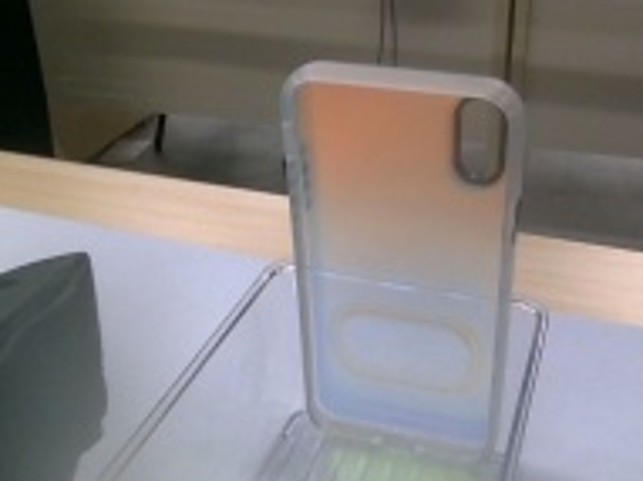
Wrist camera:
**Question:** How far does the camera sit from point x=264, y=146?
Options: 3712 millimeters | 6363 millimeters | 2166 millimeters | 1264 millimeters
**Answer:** 2166 millimeters

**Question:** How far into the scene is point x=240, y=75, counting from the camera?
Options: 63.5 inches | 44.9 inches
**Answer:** 63.5 inches

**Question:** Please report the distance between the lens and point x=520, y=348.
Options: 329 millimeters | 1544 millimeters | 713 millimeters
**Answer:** 329 millimeters

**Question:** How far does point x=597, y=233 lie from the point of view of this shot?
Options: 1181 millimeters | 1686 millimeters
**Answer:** 1686 millimeters

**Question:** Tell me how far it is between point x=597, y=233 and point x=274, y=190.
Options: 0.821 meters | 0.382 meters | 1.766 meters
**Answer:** 0.821 meters

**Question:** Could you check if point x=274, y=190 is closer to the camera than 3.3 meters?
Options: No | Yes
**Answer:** Yes

